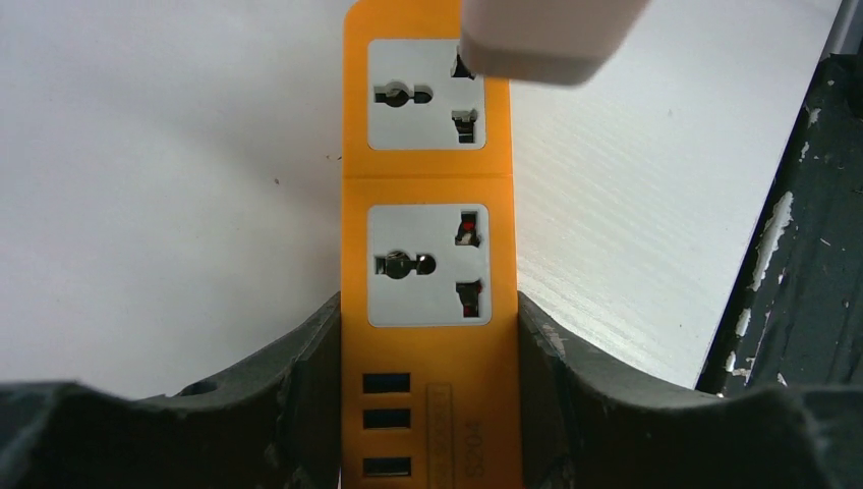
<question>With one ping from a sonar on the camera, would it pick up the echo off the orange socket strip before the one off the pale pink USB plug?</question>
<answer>No</answer>
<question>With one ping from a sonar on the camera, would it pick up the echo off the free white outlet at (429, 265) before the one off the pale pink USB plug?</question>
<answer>No</answer>
